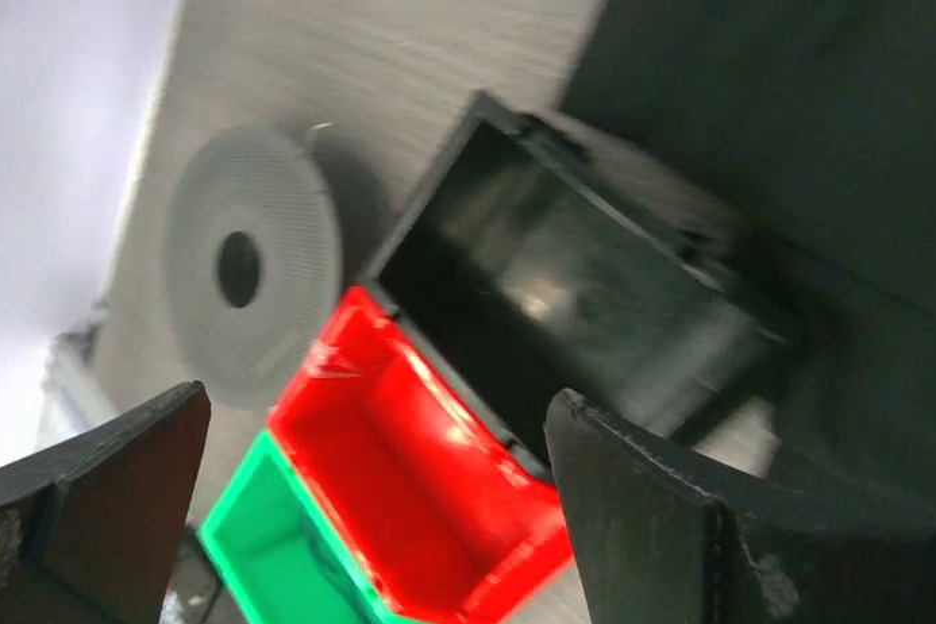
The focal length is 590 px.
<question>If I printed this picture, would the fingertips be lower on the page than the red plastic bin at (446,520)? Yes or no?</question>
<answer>No</answer>
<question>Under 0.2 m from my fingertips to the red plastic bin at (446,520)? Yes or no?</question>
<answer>No</answer>
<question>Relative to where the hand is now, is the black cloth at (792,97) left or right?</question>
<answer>right</answer>
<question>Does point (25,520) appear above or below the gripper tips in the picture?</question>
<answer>Below</answer>
